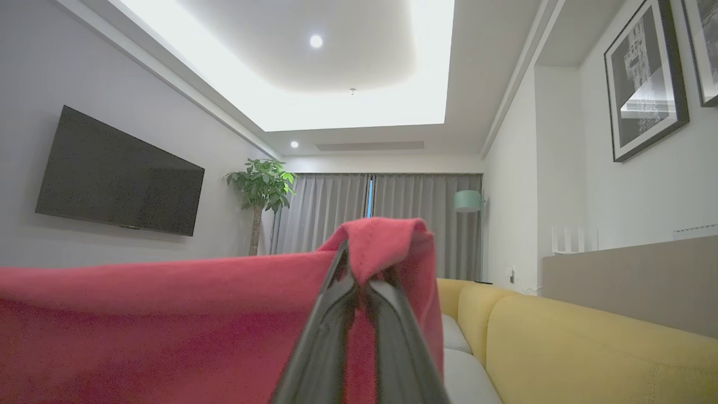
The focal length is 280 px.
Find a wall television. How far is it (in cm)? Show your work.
Pixel: (117, 175)
Endpoints: (113, 225), (134, 137)
Size in the image = √((134 - 113)² + (225 - 137)²) = 90 px
Physical size ≈ 70.7 cm
Depth = focal length × physical size / size in the image = 280 × 70.7 / 90 = 220.0 cm
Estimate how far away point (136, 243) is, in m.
2.235
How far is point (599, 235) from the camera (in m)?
1.436
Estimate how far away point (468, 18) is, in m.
1.741
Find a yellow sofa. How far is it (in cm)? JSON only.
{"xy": [561, 336], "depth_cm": 67.2}
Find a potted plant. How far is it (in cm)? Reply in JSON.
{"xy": [261, 186], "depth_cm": 332.2}
